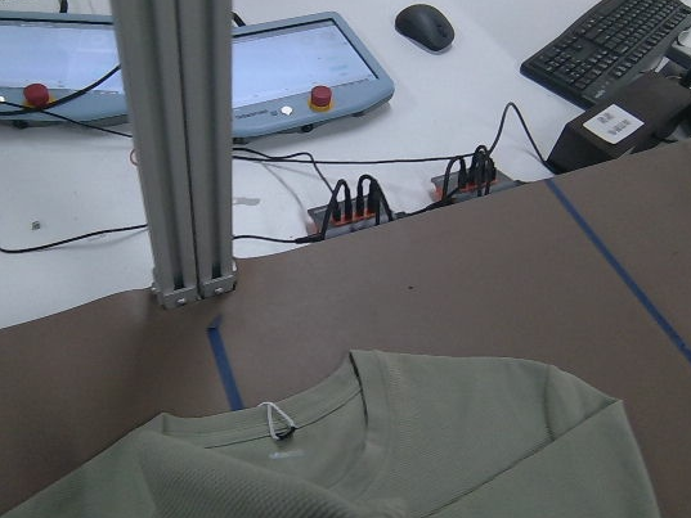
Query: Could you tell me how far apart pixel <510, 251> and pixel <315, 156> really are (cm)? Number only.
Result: 31.6
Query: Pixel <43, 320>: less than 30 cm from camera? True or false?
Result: false
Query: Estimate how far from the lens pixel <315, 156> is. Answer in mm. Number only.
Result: 807
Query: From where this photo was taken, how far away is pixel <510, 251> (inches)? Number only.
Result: 23.9
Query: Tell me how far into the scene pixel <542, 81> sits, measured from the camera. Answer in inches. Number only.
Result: 38.1
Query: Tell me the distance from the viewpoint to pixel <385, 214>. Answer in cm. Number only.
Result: 69.6
